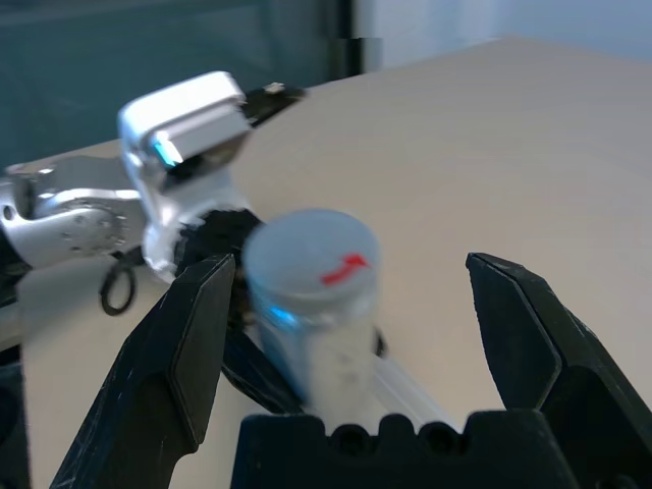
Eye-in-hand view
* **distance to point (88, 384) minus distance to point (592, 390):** 264 mm
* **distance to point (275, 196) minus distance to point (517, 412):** 481 mm
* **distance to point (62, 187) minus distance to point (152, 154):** 71 mm
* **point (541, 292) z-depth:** 94 mm
